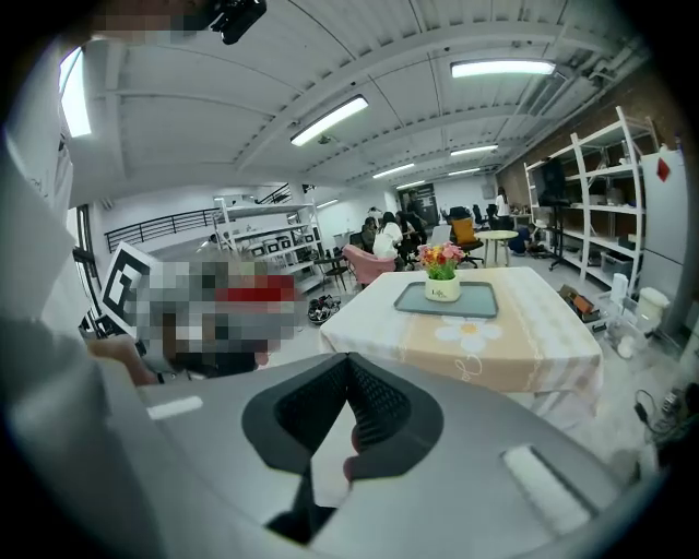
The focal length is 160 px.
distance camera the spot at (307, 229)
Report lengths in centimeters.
about 401 centimeters
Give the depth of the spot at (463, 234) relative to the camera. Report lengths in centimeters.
about 281 centimeters
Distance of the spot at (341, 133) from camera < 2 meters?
no
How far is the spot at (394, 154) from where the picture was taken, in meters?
about 4.00 meters
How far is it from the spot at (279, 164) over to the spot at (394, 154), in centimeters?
about 313 centimeters
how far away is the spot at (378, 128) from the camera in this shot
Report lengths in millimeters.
about 2579 millimeters
